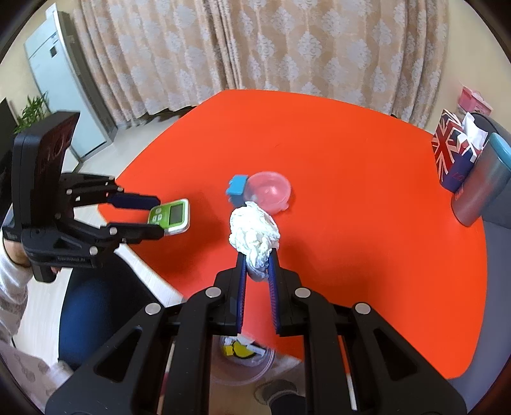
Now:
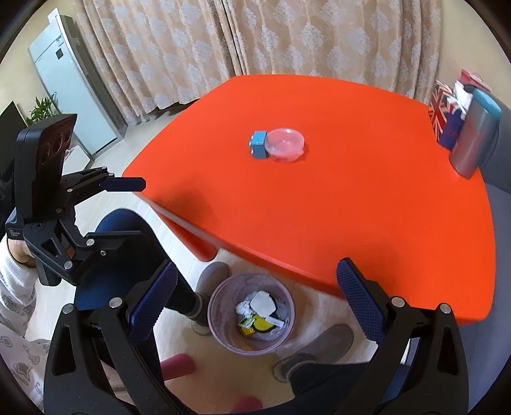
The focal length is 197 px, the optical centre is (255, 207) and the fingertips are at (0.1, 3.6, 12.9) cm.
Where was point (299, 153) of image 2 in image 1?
[283, 207]
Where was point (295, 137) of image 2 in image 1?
[280, 184]
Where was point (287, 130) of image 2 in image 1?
[272, 173]
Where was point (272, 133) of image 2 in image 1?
[254, 177]
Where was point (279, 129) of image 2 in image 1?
[263, 173]
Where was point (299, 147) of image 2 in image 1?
[284, 200]
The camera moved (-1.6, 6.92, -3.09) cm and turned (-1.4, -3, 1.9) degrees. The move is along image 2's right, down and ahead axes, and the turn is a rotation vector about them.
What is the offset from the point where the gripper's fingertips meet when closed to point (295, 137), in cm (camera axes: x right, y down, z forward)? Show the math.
Match in image 1: (280, 184)
Lens distortion: too large to triangulate
Depth by eye ≈ 27.9 cm
Right of the camera ≈ 6.0 cm
Down from the camera ≈ -10.5 cm
Offset = (right, down, depth) − fingertips = (6.0, -10.5, 27.9) − (0.1, 3.6, 12.9) = (5.9, -14.1, 15.0) cm
Between the fingers? no
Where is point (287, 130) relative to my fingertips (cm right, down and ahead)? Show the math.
Match in image 1: (272, 173)
Lens distortion: too large to triangulate
Depth by eye ≈ 29.1 cm
Right of the camera ≈ 5.1 cm
Down from the camera ≈ -12.2 cm
Offset = (right, down, depth) − fingertips = (5.1, -12.2, 29.1) − (0.1, 3.6, 12.9) = (5.0, -15.8, 16.2) cm
Between the fingers? no
